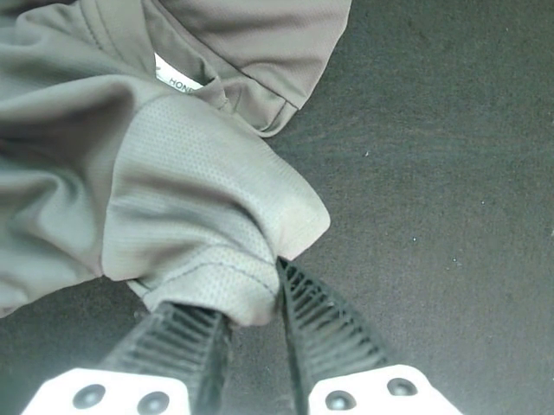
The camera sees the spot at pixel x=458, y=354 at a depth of 11 inches.
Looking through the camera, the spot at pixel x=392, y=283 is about 10 inches away.
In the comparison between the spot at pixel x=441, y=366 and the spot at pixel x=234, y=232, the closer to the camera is the spot at pixel x=234, y=232.
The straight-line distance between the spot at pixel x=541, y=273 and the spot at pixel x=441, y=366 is 4 inches.
